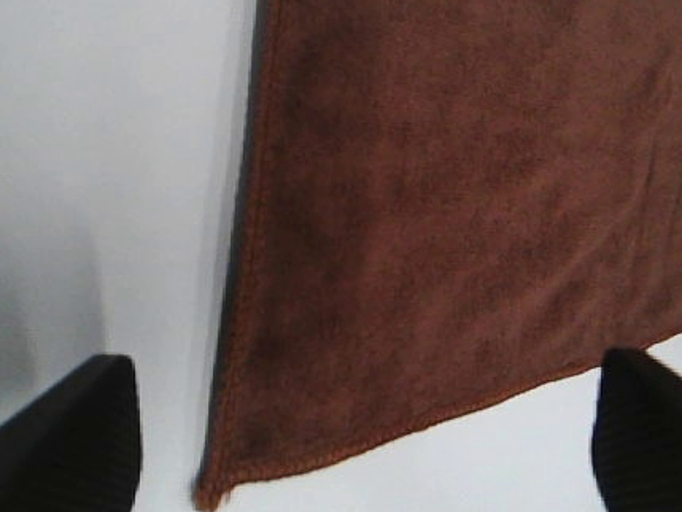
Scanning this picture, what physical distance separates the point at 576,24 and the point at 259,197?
12.8 cm

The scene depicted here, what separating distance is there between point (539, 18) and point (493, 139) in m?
0.039

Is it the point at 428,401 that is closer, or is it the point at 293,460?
the point at 293,460

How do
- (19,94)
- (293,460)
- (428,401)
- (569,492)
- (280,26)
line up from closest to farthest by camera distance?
(19,94) < (280,26) < (293,460) < (428,401) < (569,492)

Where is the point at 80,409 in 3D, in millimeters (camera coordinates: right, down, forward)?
(-32, 19, 100)

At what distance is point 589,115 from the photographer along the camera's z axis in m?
0.250

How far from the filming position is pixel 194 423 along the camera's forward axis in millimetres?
163

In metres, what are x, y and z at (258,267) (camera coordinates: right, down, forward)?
(-0.017, 0.002, 0.165)

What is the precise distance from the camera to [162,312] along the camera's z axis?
15.2 centimetres

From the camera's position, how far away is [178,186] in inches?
5.88

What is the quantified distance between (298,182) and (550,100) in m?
0.101

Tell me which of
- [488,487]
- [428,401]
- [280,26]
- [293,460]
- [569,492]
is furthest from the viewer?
[569,492]

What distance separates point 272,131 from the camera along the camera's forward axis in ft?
0.528

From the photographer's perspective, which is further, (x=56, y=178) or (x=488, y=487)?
(x=488, y=487)

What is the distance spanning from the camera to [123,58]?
13.7 centimetres

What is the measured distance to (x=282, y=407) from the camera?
177 millimetres

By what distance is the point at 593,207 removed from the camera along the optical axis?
0.262 metres

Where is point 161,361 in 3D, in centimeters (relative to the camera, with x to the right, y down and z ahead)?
(-3.5, 2.0, 15.5)

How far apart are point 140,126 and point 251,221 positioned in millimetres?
32

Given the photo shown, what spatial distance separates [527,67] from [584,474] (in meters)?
0.163

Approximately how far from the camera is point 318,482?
19.3cm

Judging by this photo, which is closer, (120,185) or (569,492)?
(120,185)

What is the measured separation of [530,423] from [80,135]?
0.602ft
